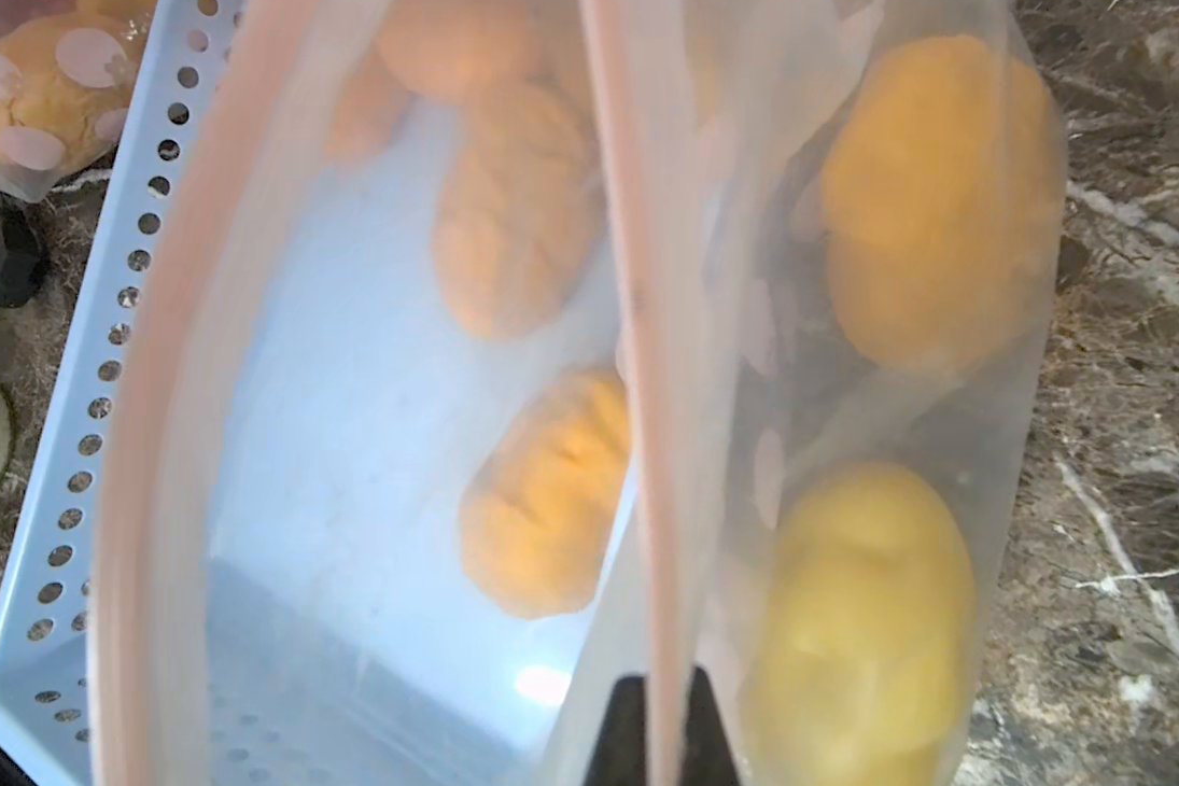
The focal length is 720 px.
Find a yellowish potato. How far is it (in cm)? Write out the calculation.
Pixel: (545, 489)
Edge pixels: (512, 613), (572, 372)
Size in the image = sqrt((572 - 512)^2 + (613 - 372)^2) = 248 px
Real size: about 7.9 cm
Distance from the camera = focal length * real size / size in the image = 720 * 7.9 / 248 = 22.9 cm
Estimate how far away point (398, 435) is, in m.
0.31
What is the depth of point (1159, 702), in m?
0.20
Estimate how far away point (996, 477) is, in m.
0.22
